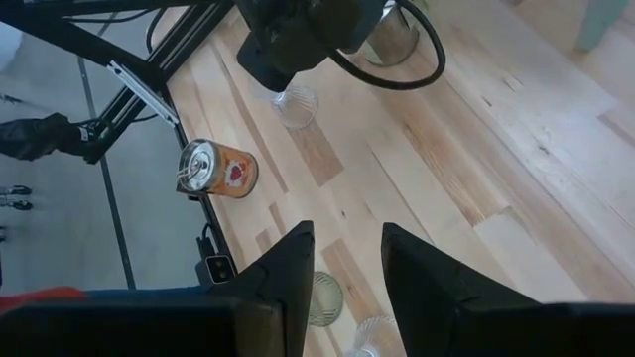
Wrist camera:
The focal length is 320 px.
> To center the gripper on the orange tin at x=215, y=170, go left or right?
left
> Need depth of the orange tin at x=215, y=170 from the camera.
approx. 44.2 cm
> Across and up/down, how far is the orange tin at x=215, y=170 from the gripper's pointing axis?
left 15.3 cm, then down 8.6 cm
